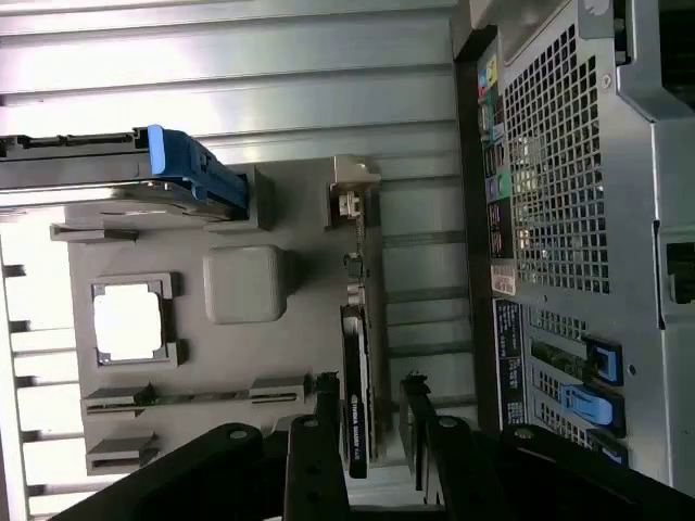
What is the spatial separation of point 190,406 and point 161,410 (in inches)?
1.57

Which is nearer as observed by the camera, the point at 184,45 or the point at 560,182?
the point at 560,182

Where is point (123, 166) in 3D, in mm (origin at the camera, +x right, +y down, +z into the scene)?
(-77, -34, 147)

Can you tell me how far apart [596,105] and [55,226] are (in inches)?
11.42

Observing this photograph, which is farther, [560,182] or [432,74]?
[432,74]

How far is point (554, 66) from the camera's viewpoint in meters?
0.19

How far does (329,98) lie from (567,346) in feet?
0.72

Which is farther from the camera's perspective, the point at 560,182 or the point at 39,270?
the point at 39,270

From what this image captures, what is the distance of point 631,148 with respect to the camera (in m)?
0.15

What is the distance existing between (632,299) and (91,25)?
369 millimetres

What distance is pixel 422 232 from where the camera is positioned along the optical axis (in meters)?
0.30

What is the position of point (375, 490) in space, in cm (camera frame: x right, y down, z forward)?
(2.1, 16.3, 30.9)

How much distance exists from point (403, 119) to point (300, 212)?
0.10m

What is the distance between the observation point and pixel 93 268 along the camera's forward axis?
0.970 ft

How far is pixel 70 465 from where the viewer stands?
12.15 inches

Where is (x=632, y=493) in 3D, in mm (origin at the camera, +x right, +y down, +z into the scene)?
(52, 41, 77)

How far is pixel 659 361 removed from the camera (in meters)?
0.14

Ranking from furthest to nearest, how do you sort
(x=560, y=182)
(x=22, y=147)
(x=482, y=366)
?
(x=482, y=366), (x=560, y=182), (x=22, y=147)

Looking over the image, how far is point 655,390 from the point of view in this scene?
0.14 meters

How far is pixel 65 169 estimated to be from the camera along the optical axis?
0.15 metres

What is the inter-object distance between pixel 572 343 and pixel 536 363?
0.08 metres

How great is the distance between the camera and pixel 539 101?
0.21m

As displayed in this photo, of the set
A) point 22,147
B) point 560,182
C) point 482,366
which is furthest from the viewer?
point 482,366
